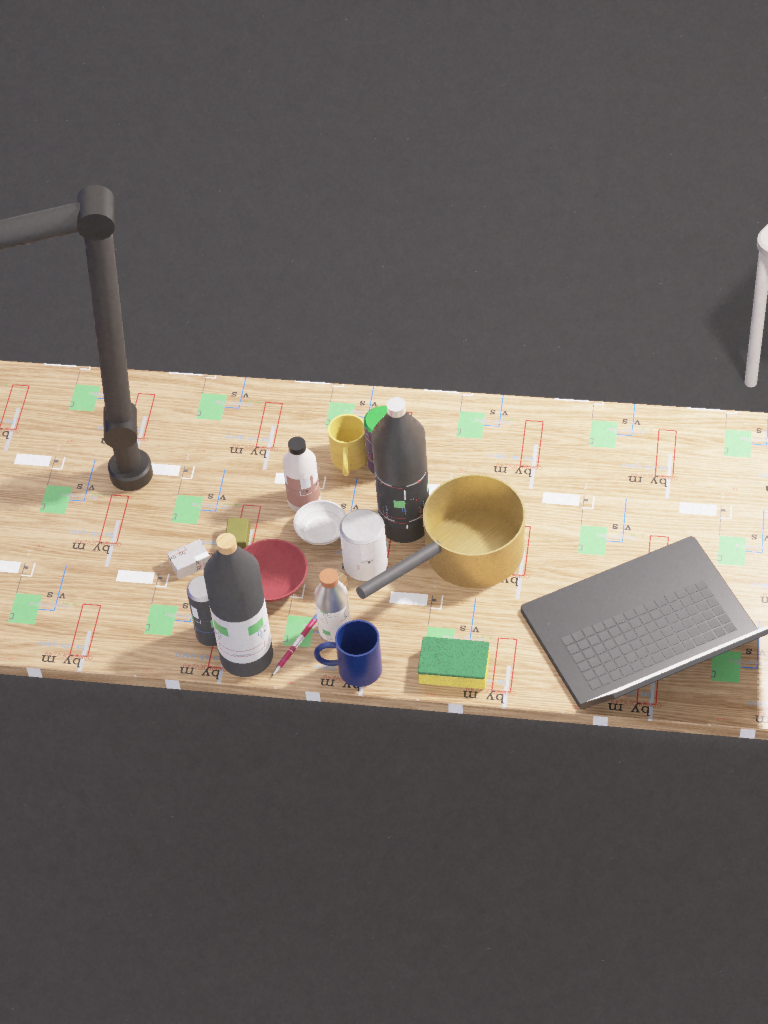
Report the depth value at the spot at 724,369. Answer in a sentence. The distance between the camera and the spot at 724,369 comes out to 5.22 metres.
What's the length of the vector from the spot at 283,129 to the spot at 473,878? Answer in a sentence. distance from the spot at 283,129 to the spot at 473,878 is roughly 2.20 metres
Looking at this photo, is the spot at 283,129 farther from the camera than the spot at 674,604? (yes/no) Yes
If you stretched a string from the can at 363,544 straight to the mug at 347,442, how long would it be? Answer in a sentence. The can at 363,544 and the mug at 347,442 are 0.25 metres apart.
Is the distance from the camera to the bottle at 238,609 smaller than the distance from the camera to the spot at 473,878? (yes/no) Yes
